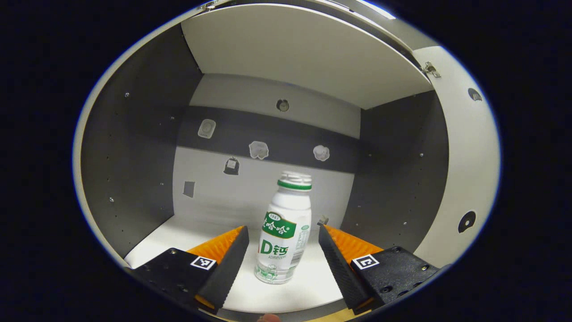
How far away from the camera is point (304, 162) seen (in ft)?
1.167

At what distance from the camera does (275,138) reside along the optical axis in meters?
0.337

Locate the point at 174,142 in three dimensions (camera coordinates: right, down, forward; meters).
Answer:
(-0.269, -0.059, 0.272)

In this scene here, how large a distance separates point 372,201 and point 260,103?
1.299 feet

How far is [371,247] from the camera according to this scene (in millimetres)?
82

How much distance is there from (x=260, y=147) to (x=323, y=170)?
175 millimetres

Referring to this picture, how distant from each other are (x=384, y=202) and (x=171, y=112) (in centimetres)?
52.8

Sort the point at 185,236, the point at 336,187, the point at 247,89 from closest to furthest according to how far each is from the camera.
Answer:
the point at 185,236 < the point at 247,89 < the point at 336,187

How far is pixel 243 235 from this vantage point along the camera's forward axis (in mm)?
126

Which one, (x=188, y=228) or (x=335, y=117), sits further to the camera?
(x=335, y=117)

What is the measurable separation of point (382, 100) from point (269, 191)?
419 mm

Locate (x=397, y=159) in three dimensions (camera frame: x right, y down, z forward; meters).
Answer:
(0.250, -0.010, 0.245)

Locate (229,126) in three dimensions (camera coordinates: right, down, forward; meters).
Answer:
(-0.132, -0.099, 0.312)

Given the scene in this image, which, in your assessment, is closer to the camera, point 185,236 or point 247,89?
point 185,236

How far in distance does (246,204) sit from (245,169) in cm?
9.8

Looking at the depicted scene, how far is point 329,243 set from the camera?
0.107m

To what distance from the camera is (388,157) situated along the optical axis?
272 millimetres

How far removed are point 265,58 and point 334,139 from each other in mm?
292

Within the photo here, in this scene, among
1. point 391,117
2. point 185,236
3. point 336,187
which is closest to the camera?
point 185,236

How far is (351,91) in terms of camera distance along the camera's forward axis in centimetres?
30.4

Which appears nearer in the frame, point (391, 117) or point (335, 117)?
point (391, 117)

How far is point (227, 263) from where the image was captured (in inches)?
2.93

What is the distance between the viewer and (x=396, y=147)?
25.0 cm
